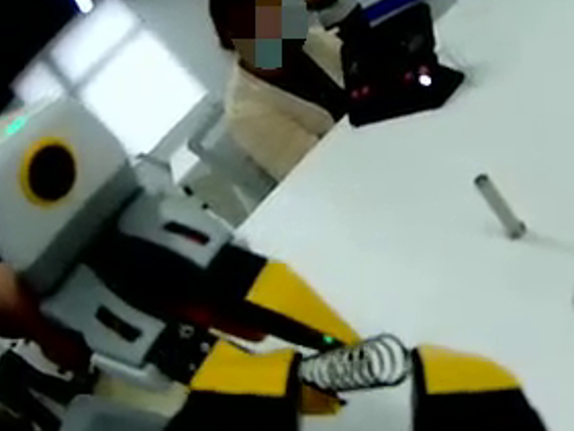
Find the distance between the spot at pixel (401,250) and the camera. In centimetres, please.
It's roughly 37.9 cm from the lens.
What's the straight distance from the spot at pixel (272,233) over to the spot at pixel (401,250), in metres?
It comes to 0.293 m.
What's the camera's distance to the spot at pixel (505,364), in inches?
Its depth is about 8.6 in.
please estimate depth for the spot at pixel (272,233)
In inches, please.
It's about 25.4 in away.
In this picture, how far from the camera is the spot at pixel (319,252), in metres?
It's 0.494 m away.
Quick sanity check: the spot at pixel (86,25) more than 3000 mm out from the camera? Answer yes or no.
Yes
